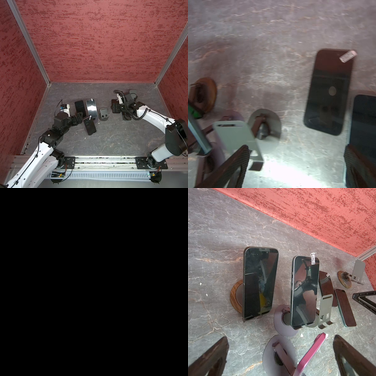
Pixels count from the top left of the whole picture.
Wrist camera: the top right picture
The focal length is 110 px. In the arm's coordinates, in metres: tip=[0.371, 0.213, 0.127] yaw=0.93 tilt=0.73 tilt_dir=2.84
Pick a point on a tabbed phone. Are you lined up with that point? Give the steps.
Tabbed phone: pixel (327, 93)
Going straight down, the gripper lands at: (311, 132)
Offset right in the image ~ 0.034 m
Offset up in the image ~ 0.069 m
Image right, in the arm's axes = (cos(yaw), sin(yaw)) = (cos(0.93), sin(0.93)) = (0.598, 0.802)
Image up, in the arm's axes = (-sin(yaw), cos(yaw)) = (-0.802, 0.598)
Move = offset right * image right + offset up * image up = 0.034 * (0.598, 0.802) + 0.069 * (-0.802, 0.598) = (-0.035, 0.069) m
New position = tip + move = (0.371, 0.213) + (-0.035, 0.069) = (0.336, 0.282) m
Distance to move = sqrt((-0.035)**2 + 0.069**2) = 0.077 m
Lined up (within 0.02 m)? 0.077 >= 0.02, so no
